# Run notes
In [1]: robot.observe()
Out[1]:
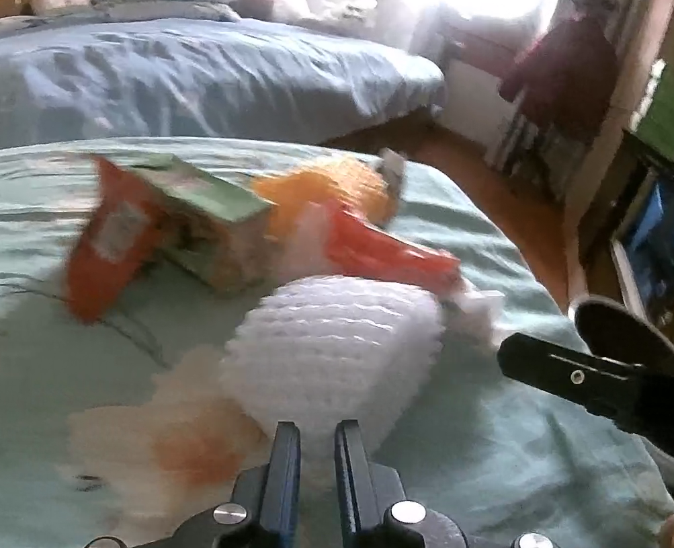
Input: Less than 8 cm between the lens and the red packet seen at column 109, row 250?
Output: no
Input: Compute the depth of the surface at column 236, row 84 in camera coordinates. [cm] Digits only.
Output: 56.2
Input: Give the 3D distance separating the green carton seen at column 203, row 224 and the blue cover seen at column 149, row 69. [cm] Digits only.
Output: 39.1
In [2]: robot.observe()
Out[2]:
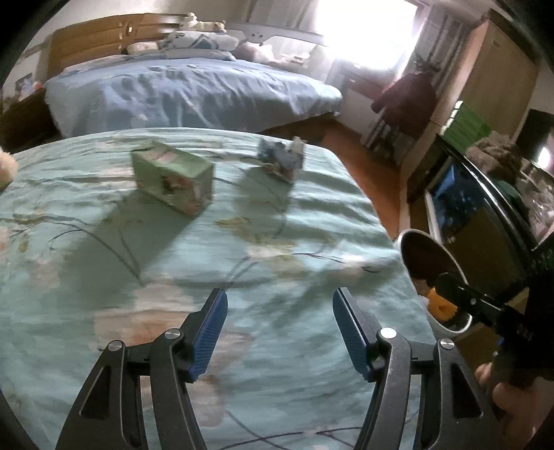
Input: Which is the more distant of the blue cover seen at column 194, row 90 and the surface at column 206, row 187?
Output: blue cover seen at column 194, row 90
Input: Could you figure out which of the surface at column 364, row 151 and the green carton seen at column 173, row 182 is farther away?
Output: surface at column 364, row 151
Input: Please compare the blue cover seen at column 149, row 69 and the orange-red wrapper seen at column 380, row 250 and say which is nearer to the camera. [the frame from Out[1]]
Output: orange-red wrapper
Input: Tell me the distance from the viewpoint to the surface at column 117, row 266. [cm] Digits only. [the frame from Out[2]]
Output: 13.1
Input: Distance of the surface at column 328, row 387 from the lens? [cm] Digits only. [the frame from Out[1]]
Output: 12.7
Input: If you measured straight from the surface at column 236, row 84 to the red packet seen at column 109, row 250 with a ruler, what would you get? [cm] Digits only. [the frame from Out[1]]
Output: 47.5
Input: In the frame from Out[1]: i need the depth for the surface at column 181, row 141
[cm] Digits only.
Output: 35.3
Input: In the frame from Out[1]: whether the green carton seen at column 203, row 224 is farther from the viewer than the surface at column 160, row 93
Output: no
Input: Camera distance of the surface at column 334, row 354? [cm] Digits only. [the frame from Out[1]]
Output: 13.3
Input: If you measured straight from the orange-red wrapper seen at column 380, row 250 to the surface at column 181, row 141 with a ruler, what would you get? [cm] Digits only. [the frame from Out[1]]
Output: 25.3
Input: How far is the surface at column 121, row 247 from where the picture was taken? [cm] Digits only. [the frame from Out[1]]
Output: 17.1
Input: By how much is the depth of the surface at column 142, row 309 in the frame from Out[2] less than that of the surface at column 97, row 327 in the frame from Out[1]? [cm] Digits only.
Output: 5.2
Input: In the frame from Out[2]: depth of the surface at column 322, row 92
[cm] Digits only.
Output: 103.9
